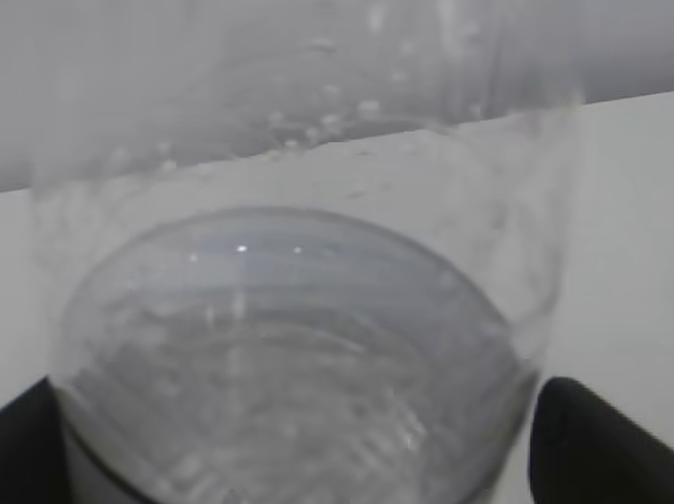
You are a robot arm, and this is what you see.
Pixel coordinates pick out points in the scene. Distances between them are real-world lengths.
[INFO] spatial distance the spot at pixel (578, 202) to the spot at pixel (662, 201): 5 centimeters
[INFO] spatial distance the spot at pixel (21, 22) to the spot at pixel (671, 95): 47 centimeters
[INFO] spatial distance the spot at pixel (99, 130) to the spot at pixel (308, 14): 13 centimeters
